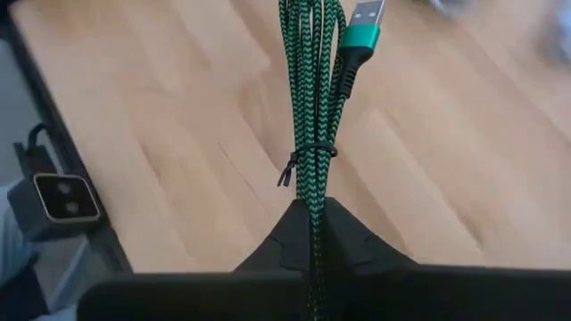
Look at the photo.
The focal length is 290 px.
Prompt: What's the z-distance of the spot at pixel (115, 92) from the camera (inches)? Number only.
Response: 10.7

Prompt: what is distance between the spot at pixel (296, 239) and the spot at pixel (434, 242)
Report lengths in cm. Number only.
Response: 17.7

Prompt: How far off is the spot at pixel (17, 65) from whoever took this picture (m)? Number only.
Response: 0.299

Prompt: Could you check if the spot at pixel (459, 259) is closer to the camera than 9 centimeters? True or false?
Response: False

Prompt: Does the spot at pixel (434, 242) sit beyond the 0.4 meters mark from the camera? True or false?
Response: False

